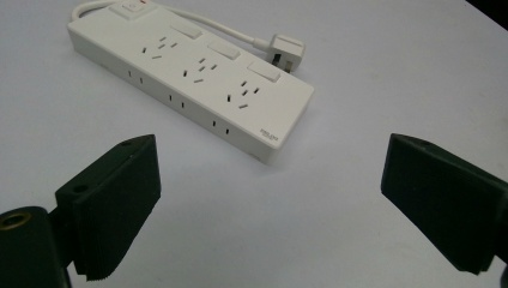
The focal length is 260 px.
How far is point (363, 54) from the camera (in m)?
0.335
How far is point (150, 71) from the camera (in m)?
0.212
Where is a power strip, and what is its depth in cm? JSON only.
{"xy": [231, 93], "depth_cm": 21.7}
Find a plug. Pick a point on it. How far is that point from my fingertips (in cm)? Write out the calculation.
Where the fingertips would meet: pixel (276, 161), depth ≈ 11.4 cm
Plug: pixel (286, 49), depth ≈ 25.6 cm
Ahead = object depth - fingertip depth = 25.6 - 11.4 = 14.2 cm
Right of the fingertips ≈ 2.3 cm
Down from the fingertips ≈ -10.1 cm
Total distance = √(ahead² + right² + down²) = √(14.2² + 2.3² + (-10.1)²) = 17.6 cm
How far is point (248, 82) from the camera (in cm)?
22.7
